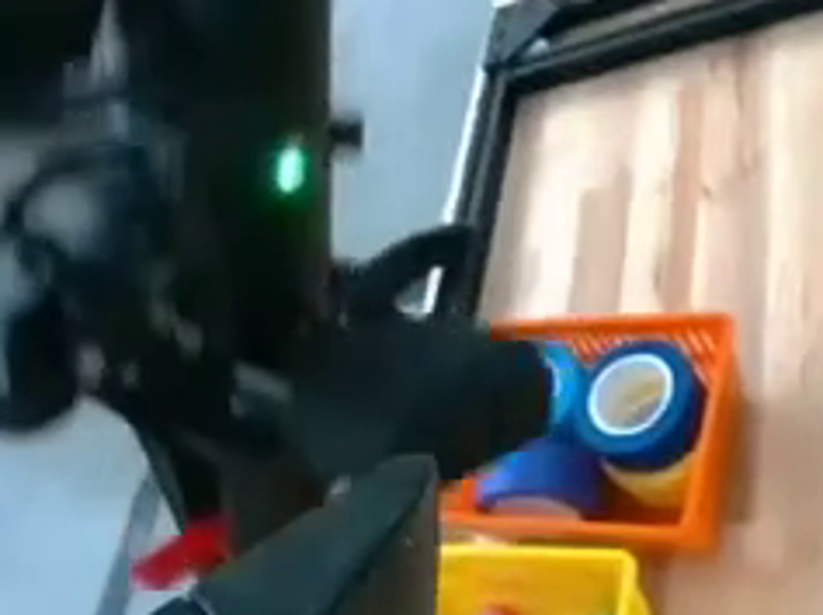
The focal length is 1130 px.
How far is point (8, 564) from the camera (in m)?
2.19
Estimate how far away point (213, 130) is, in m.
0.27
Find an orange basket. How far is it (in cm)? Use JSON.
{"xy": [699, 331], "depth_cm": 54.4}
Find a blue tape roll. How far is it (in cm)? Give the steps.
Location: (647, 390)
Endpoints: (631, 471), (657, 341)
Size in pixels = sqrt((657 - 631)**2 + (471 - 341)**2) = 133 px
Actual size ~ 6.4 cm
Depth = focal length * actual size / size in pixels = 1130 * 6.4 / 133 = 54.4 cm
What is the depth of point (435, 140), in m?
2.29
